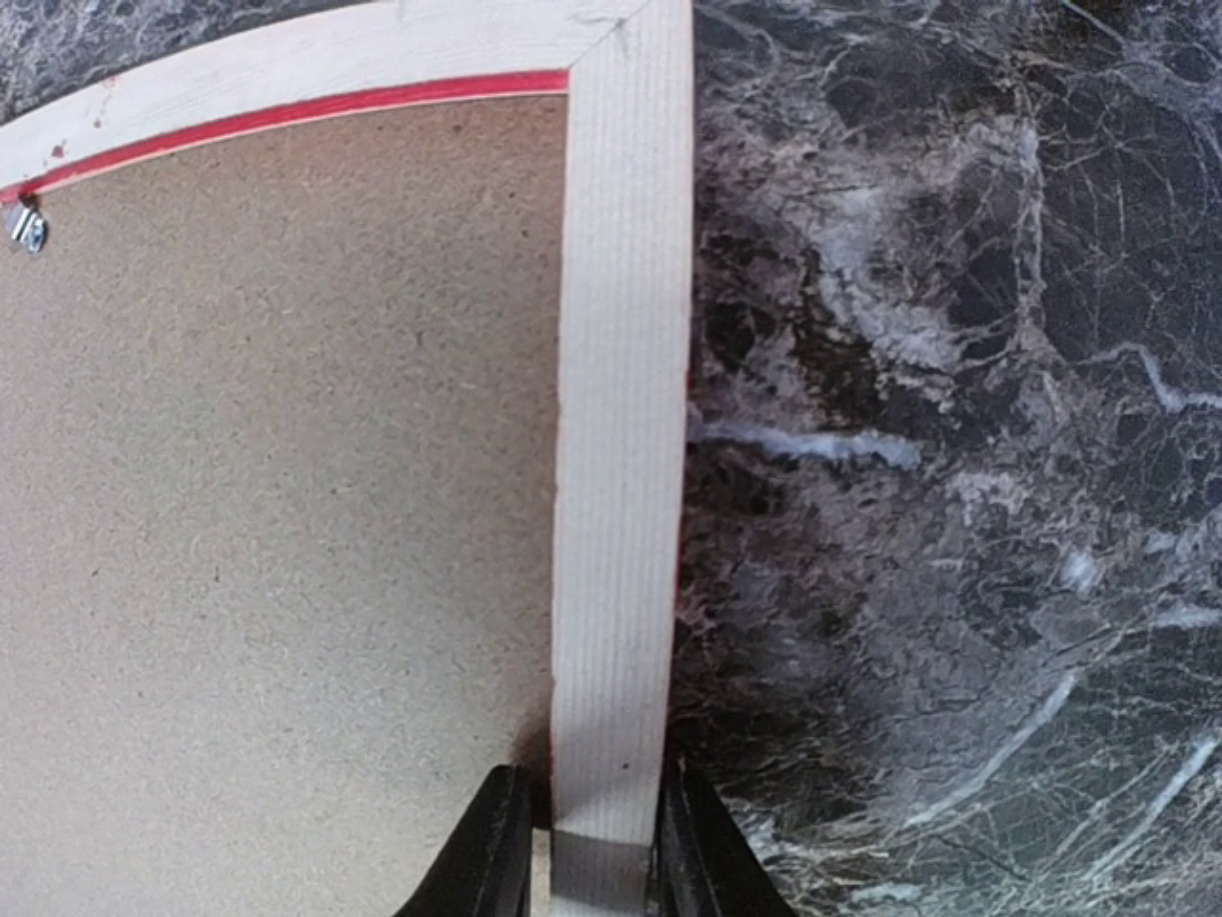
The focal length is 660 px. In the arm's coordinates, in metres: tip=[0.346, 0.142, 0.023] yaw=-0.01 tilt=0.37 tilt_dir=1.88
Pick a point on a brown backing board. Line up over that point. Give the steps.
Brown backing board: pixel (277, 348)
Spot straight below the gripper: (597, 787)
Offset right in the picture ≈ -0.057 m
Offset up in the picture ≈ 0.069 m
Picture right, in the arm's axes = (cos(yaw), sin(yaw)) = (cos(-0.01), sin(-0.01)) = (1.000, -0.010)
Picture up, in the arm's axes = (-sin(yaw), cos(yaw)) = (0.010, 1.000)
Move = offset right · picture right + offset up · picture up = -0.057 · (1.000, -0.010) + 0.069 · (0.010, 1.000) = (-0.056, 0.070) m
New position = tip + move = (0.346, 0.142) + (-0.056, 0.070) = (0.290, 0.212) m
Length of the move = √((-0.056)² + 0.070²) = 0.090 m
Lined up to begin with (within 0.02 m)? 0.090 ≥ 0.02, so no
